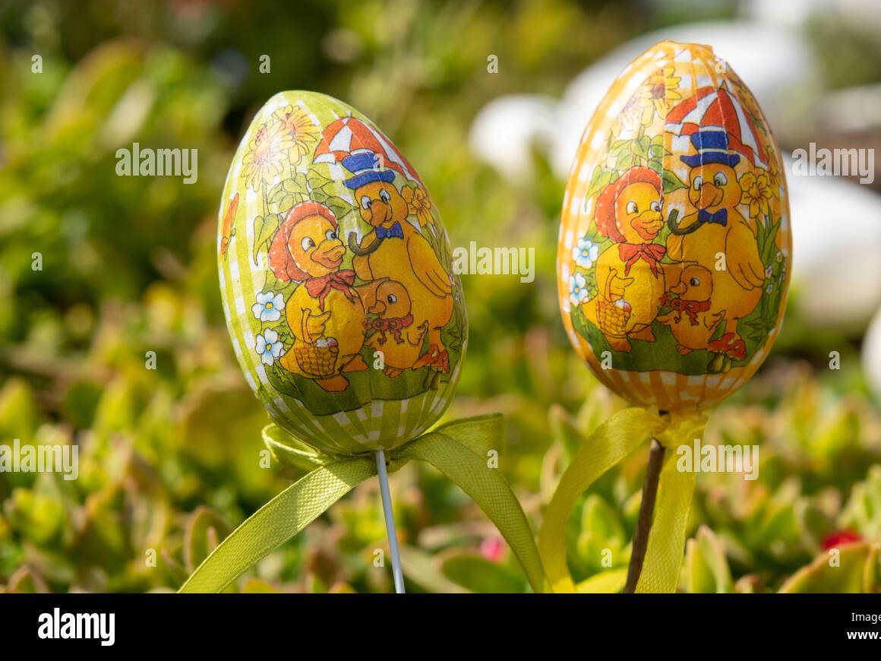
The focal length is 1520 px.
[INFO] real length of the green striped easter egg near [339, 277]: 59 mm.
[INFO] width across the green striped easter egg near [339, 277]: 37 mm.
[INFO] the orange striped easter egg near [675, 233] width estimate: 38 mm.
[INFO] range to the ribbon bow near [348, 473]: 250 mm.
